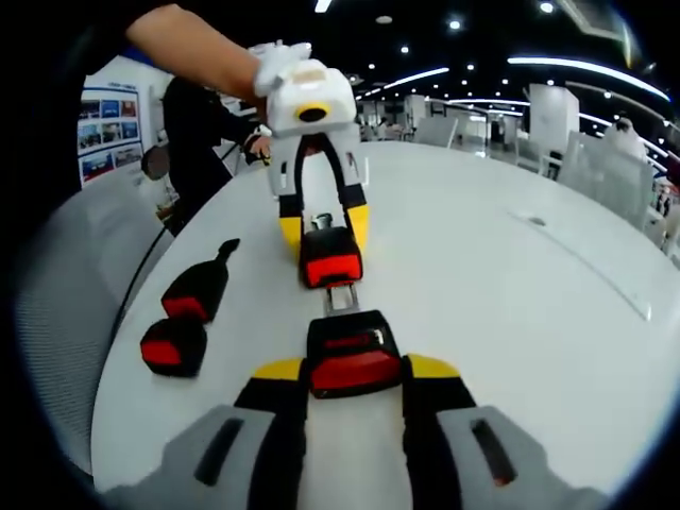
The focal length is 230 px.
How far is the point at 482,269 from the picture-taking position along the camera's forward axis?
193 mm

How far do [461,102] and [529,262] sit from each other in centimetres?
682.4

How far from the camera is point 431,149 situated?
1022mm

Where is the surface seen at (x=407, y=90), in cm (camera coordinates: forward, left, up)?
(487.6, -169.8, 480.3)

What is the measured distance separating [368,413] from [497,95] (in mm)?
6892

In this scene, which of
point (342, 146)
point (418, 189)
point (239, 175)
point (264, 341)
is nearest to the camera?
point (264, 341)

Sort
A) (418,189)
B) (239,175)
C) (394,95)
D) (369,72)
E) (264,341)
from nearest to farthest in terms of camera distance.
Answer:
1. (264,341)
2. (418,189)
3. (239,175)
4. (369,72)
5. (394,95)

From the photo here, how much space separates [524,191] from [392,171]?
0.36 metres

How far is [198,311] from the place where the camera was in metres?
0.15

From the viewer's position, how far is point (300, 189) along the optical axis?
20.8cm

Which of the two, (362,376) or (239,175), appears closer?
(362,376)

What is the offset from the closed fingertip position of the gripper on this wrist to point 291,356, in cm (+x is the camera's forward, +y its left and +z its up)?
(1.1, 4.1, -0.3)

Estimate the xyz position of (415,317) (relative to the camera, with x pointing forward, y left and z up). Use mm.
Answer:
(156, -50, -42)

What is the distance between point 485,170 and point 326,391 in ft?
2.52

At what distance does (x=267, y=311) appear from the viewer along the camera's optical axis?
0.566 ft

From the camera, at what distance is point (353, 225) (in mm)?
209

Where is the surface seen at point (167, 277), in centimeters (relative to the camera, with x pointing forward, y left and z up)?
(22.9, 24.3, -2.4)

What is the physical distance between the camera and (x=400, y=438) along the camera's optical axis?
0.09 meters

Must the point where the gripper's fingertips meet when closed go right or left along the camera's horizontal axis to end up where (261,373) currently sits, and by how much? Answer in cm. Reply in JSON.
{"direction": "left", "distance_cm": 4.2}

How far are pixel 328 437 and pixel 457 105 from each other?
22.001 feet

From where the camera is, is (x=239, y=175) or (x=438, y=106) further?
(x=438, y=106)

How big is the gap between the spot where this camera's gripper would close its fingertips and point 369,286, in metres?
0.08

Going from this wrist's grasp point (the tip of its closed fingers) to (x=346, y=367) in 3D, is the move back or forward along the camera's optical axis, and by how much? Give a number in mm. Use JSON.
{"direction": "back", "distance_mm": 25}

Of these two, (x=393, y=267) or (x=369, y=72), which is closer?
(x=393, y=267)

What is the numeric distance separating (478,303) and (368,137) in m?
6.31

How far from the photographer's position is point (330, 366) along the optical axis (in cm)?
10.1

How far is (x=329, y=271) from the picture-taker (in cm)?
18.4
